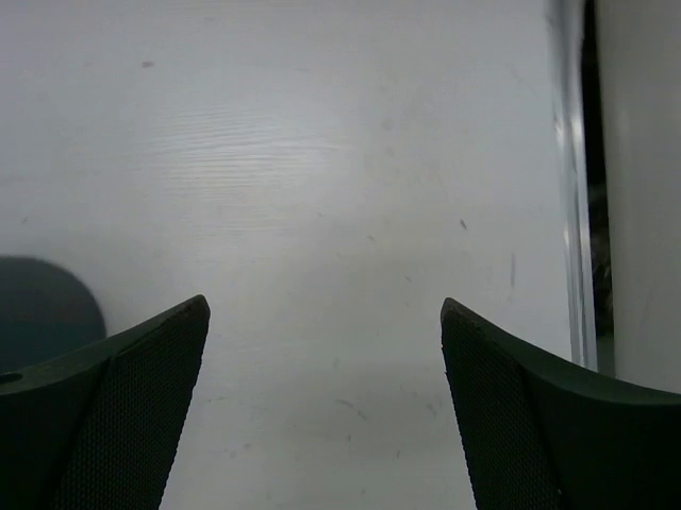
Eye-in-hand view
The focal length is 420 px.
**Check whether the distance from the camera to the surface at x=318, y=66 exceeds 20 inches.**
No

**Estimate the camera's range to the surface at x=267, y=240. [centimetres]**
39.8 centimetres

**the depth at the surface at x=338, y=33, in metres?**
0.395 metres

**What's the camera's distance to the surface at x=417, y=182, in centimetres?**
40.0 centimetres

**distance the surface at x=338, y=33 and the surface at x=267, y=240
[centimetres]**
20.9 centimetres

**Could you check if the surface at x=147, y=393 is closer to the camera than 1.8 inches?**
No

